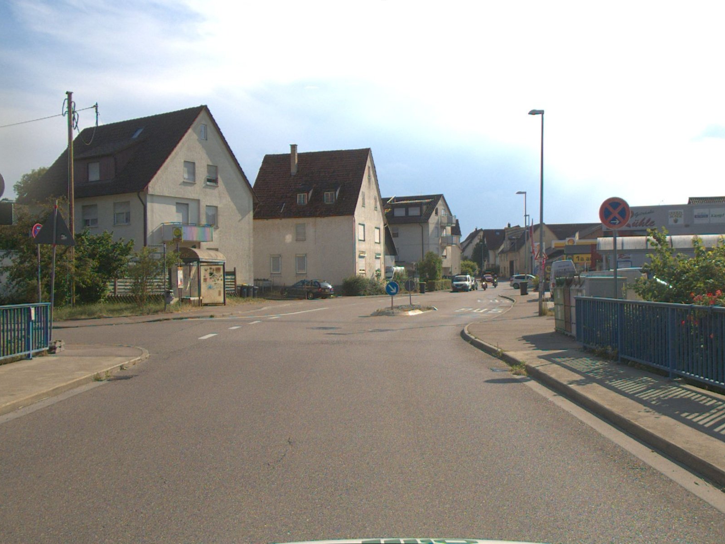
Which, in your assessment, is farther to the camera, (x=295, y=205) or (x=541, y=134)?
(x=295, y=205)

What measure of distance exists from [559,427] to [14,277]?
2726cm

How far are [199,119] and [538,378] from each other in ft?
134

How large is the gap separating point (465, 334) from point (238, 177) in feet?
112

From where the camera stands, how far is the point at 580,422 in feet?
24.6

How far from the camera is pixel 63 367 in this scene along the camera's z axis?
12429 millimetres

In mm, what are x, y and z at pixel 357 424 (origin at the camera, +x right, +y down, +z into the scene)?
(-49, 1501, 7596)

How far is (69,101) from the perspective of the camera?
3269 centimetres

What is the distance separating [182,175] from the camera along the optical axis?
4669cm

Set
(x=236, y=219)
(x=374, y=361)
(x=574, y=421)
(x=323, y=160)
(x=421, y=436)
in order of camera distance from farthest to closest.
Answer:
(x=323, y=160), (x=236, y=219), (x=374, y=361), (x=574, y=421), (x=421, y=436)

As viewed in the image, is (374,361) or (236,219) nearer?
(374,361)

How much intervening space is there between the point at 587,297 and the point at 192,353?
26.0 feet

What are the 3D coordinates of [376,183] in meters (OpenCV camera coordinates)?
(1.33, -8.08, 70.14)

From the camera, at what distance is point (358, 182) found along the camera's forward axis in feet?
213

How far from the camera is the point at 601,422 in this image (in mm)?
7555

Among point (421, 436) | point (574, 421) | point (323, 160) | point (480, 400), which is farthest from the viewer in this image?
point (323, 160)

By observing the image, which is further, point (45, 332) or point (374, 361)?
point (45, 332)

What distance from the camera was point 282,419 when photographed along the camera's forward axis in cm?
762

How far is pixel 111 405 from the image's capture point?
905 centimetres

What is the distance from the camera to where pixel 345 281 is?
60999 millimetres

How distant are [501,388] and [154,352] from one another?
8.49m

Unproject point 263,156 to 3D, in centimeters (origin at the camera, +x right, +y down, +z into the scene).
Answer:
(-954, -1057, 7050)

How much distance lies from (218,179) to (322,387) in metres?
41.2
